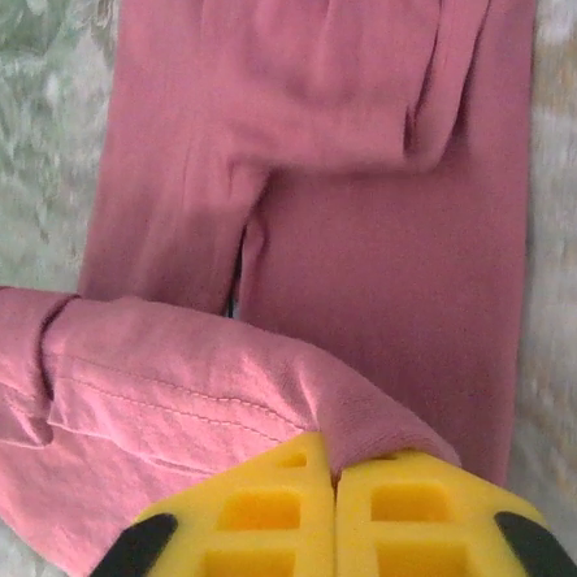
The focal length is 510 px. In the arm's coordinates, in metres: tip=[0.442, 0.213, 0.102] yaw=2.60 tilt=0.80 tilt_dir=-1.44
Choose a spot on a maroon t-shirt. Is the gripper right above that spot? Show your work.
Maroon t-shirt: at (341, 147)
Where the gripper would land: (462, 410)
Error right in the picture ≈ -0.031 m
Error up in the picture ≈ 0.086 m
Picture right, in the arm's axes = (cos(yaw), sin(yaw)) = (cos(2.60), sin(2.60)) = (-0.857, 0.516)
Picture up, in the arm's axes = (-sin(yaw), cos(yaw)) = (-0.516, -0.857)
Move = error right × picture right + error up × picture up = -0.031 × (-0.857, 0.516) + 0.086 × (-0.516, -0.857) = (-0.018, -0.090) m
Goal = tip + move = (0.442, 0.213) + (-0.018, -0.090) = (0.424, 0.123) m
Distance to move = √((-0.018)² + (-0.090)²) = 0.092 m
Lined up (within 0.02 m)? 0.092 ≥ 0.02, so no
